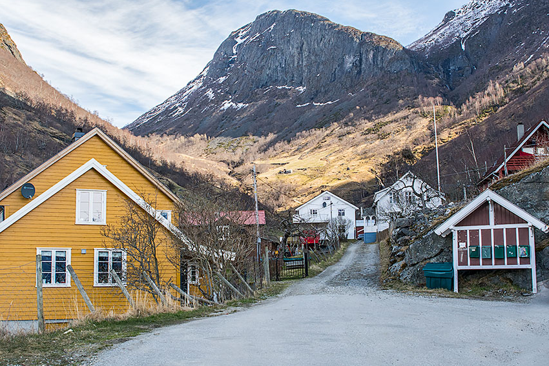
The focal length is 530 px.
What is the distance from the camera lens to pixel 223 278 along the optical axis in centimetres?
1875

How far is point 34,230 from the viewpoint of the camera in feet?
71.6

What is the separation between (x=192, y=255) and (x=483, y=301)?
10557mm

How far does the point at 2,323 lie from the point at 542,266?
1886 cm

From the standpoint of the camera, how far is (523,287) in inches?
801

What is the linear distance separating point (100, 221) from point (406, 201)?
38731mm

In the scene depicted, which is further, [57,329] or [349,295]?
[349,295]

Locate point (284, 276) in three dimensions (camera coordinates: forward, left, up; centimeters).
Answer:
(3317, -62, -583)

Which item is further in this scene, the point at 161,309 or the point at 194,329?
the point at 161,309

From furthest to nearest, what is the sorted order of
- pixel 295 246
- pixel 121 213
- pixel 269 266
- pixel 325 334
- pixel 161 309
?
1. pixel 295 246
2. pixel 269 266
3. pixel 121 213
4. pixel 161 309
5. pixel 325 334

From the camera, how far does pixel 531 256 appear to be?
19963mm

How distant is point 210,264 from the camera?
63.3 ft

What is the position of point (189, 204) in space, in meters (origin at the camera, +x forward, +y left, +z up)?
(20.32, 3.25, -0.82)

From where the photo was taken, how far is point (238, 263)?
2069 centimetres

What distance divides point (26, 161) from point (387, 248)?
54.2 meters

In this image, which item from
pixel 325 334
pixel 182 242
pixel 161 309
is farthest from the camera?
pixel 182 242

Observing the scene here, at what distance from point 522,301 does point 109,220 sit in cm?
1654

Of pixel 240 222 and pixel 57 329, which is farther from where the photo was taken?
pixel 240 222

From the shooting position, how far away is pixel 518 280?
20609 mm

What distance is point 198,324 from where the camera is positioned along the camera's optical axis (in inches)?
517

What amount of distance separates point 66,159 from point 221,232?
9.84m

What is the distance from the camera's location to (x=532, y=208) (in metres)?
22.5

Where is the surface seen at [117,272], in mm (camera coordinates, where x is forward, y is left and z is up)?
(22445, 6634, -3775)
